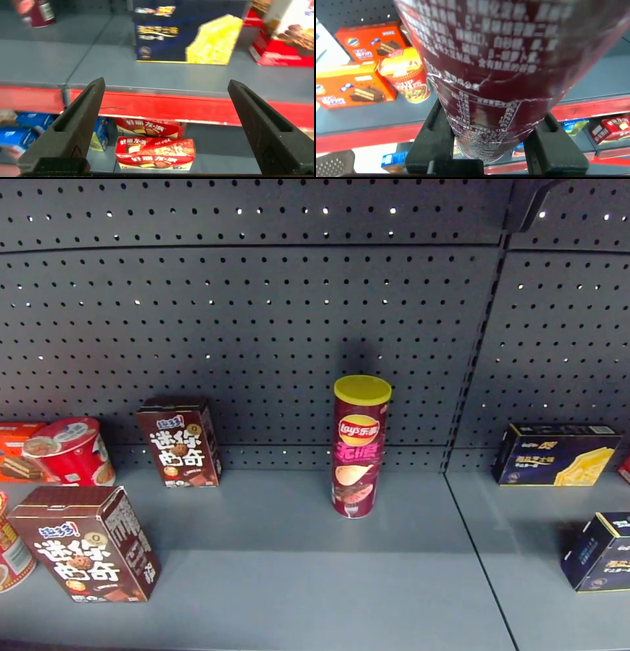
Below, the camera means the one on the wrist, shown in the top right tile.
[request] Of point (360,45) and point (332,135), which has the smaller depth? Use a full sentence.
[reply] Of point (360,45) and point (332,135), nearest the camera position is point (332,135).
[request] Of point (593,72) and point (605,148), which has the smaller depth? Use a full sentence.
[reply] Of point (593,72) and point (605,148), nearest the camera position is point (593,72).
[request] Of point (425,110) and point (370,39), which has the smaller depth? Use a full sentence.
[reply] Of point (425,110) and point (370,39), nearest the camera position is point (425,110).
